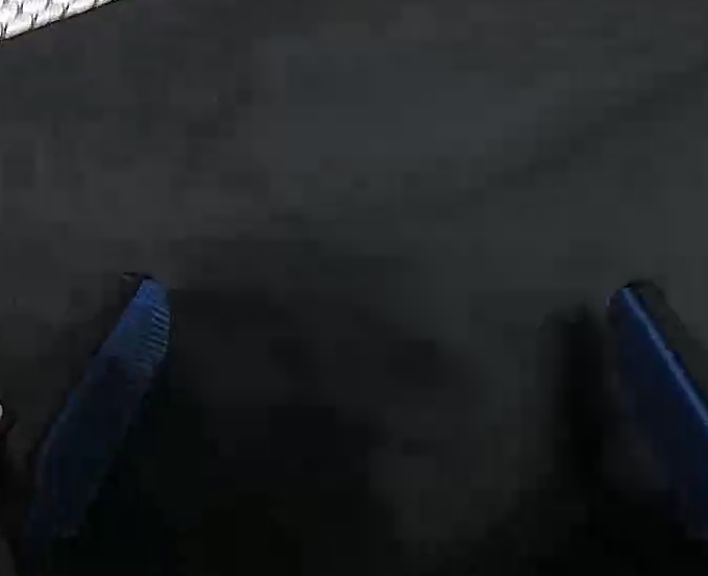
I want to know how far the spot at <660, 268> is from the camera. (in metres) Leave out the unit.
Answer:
0.135
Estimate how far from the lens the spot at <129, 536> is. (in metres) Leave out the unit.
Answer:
0.122
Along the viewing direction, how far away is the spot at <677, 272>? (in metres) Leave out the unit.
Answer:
0.134
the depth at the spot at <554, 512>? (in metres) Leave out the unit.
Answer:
0.122
